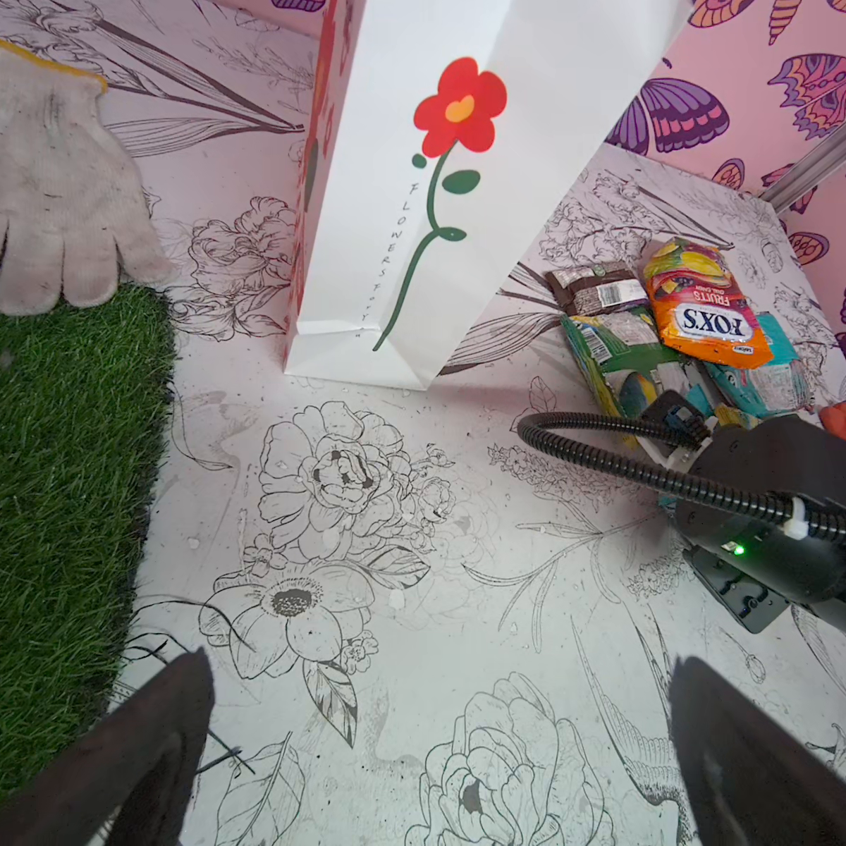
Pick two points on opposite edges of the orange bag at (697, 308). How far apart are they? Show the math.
Actual size: about 14.6 cm
Edges: (663, 246), (729, 366)
Apparent size = sqrt((729 - 663)^2 + (366 - 246)^2) = 137 px
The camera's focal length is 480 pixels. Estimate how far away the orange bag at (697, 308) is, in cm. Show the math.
Depth = focal length * actual size / apparent size = 480 * 14.6 / 137 = 51.2 cm
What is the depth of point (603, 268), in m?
0.52
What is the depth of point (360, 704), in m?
0.28
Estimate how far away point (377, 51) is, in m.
0.17
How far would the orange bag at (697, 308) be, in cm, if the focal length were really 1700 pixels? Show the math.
Depth = focal length * actual size / apparent size = 1700 * 14.6 / 137 = 181.2 cm
